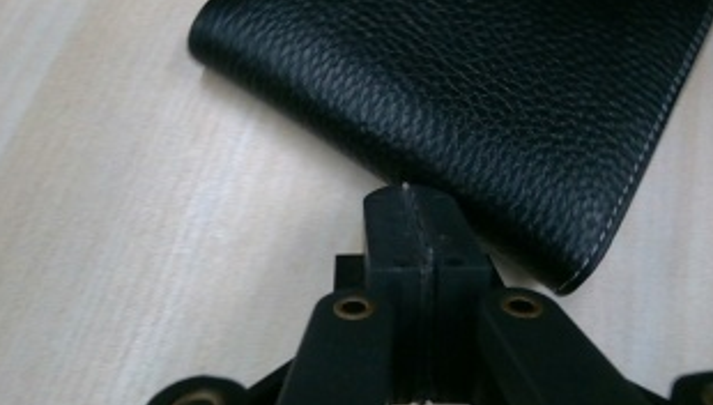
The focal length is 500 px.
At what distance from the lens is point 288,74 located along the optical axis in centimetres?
11.2

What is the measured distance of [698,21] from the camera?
0.412 feet

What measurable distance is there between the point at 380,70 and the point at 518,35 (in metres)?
0.036

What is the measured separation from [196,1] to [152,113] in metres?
0.033

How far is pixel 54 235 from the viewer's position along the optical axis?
0.363 feet

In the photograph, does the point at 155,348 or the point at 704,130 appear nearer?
the point at 155,348

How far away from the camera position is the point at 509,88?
11.5 cm

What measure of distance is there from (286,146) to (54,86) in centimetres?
5.7

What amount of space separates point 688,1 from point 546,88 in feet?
0.168

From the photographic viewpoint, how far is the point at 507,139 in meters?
0.111

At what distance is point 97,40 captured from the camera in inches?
4.85

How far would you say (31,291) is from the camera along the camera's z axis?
0.352ft

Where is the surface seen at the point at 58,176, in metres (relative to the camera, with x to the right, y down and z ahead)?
(-0.068, -0.006, 0.114)

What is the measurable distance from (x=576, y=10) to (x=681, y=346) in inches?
3.35

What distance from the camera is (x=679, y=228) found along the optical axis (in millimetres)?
123

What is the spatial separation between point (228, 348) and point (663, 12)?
13.5 centimetres

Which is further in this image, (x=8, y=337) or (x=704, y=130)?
(x=704, y=130)

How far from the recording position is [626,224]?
0.122 m

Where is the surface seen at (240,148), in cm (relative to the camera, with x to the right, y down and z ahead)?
(-2.8, -1.3, 11.9)

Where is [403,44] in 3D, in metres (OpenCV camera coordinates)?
(0.011, -0.037, 0.116)
